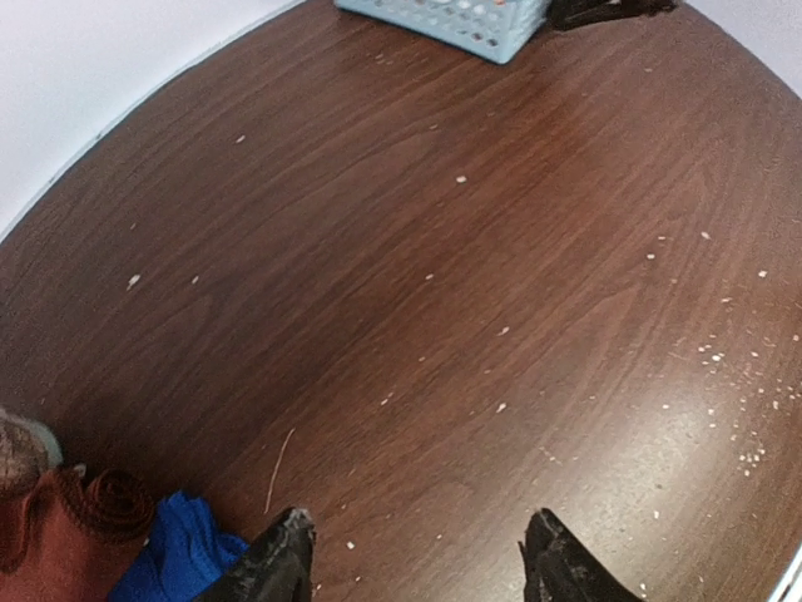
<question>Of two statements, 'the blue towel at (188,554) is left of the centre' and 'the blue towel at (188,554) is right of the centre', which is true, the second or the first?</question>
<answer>the first</answer>
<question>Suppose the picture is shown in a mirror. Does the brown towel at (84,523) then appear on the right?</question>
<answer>yes</answer>
